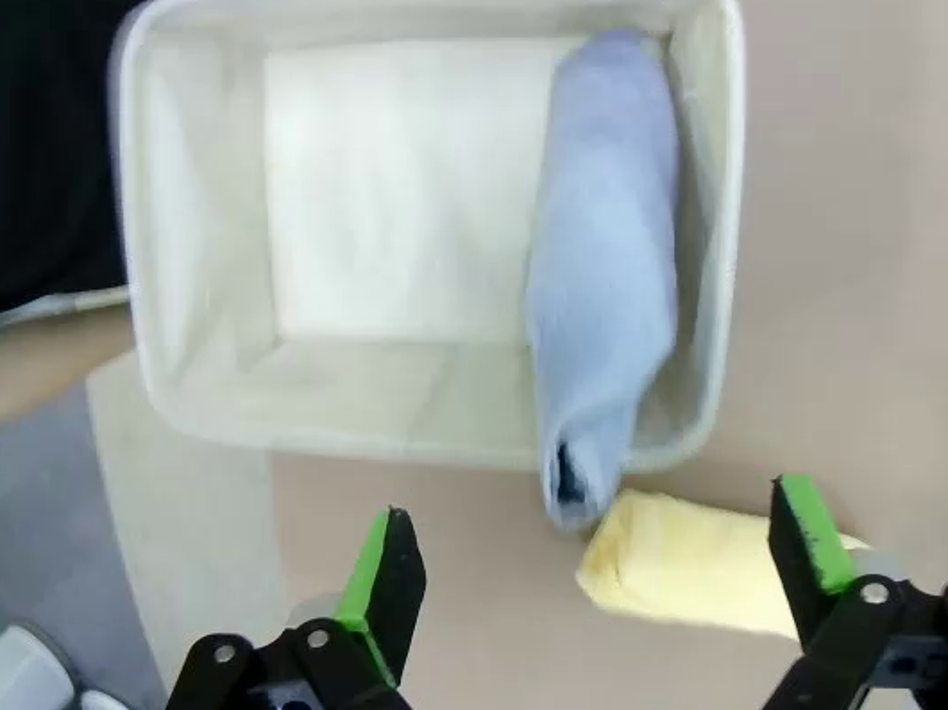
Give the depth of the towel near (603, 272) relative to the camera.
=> It's roughly 27.1 cm from the lens.
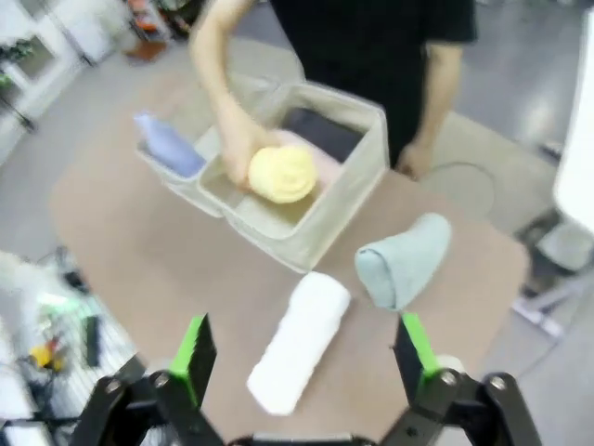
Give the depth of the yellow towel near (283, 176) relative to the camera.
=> It's roughly 49.8 cm from the lens.
